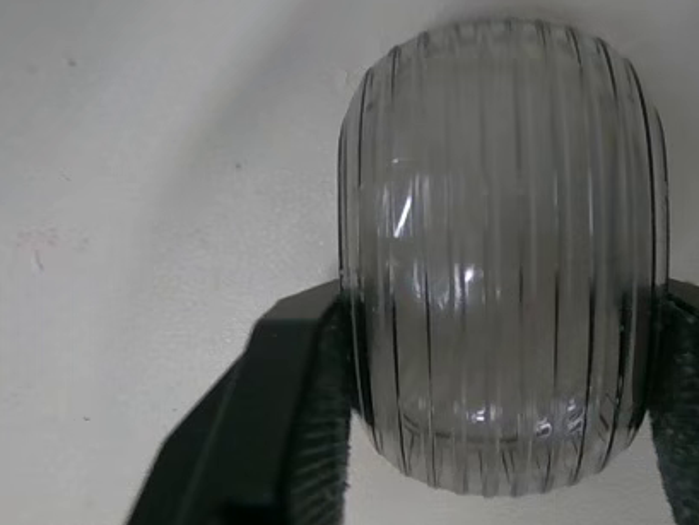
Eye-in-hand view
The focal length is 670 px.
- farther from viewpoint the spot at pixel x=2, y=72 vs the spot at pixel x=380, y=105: spot at pixel x=2, y=72
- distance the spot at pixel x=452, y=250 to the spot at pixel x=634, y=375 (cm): 2.9
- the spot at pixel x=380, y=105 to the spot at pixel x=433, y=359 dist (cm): 3.3
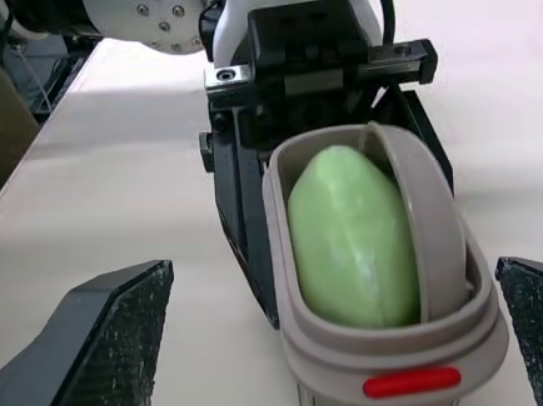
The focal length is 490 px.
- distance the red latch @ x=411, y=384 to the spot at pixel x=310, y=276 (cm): 2.9
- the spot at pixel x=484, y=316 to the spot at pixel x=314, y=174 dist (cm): 4.7
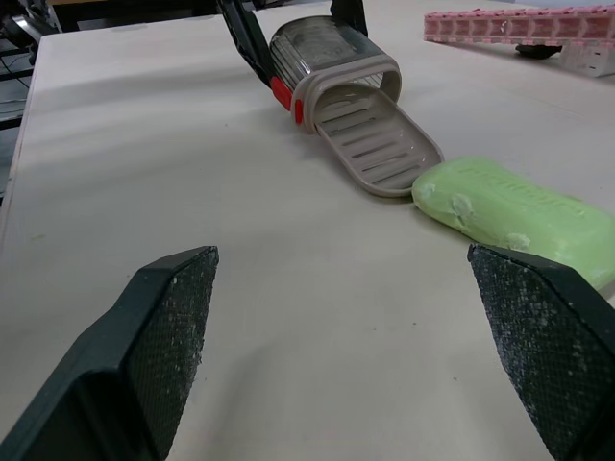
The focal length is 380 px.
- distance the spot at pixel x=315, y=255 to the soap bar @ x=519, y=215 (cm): 8.2
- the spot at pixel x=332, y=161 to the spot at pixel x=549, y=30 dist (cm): 26.4
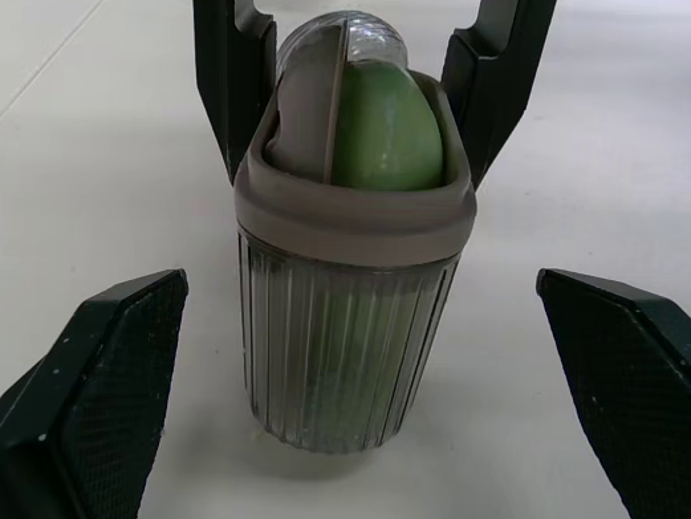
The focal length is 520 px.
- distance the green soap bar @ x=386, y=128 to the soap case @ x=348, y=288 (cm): 2.7
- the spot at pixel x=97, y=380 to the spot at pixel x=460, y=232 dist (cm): 6.1
